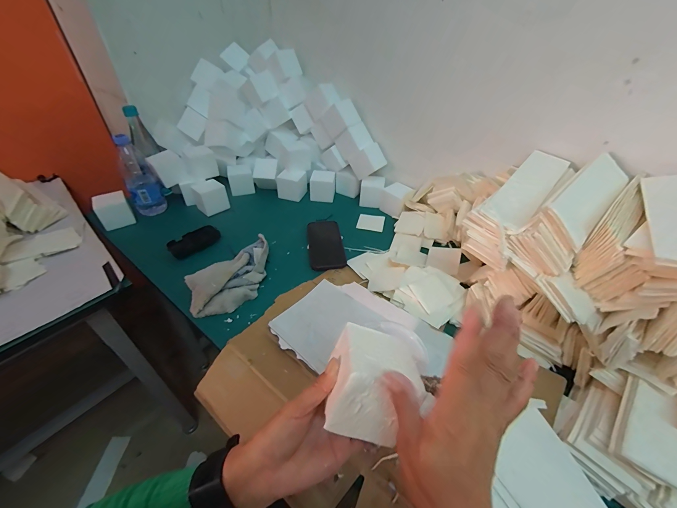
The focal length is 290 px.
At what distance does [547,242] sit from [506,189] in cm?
14.6

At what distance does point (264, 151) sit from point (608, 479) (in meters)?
1.01

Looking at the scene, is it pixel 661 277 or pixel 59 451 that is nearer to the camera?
pixel 661 277

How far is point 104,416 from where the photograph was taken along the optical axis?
106.8 centimetres

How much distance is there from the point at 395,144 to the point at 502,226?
0.47 m

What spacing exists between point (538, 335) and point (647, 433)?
16.7cm

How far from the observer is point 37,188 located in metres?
0.87

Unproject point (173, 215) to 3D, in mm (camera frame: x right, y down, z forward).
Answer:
(-465, -108, 818)

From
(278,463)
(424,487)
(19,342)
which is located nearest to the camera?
(424,487)

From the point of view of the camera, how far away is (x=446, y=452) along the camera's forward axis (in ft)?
0.64

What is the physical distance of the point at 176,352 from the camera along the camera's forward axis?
1164 mm

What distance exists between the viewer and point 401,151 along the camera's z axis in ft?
2.64

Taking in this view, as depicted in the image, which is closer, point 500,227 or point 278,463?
point 278,463

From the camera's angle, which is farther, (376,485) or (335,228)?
(335,228)

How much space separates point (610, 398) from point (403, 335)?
0.27m

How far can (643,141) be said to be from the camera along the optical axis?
481 millimetres

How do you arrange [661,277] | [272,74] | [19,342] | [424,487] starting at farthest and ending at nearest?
[272,74] → [19,342] → [661,277] → [424,487]

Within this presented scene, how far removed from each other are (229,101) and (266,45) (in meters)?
0.18

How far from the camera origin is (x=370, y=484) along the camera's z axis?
1.116 ft

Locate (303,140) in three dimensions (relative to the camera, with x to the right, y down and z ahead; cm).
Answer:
(-10.9, -35.4, 90.3)

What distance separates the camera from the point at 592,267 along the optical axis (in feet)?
1.24

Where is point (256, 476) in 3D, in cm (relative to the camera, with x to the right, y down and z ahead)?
(-7.2, 19.7, 25.6)

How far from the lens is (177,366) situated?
116.6cm
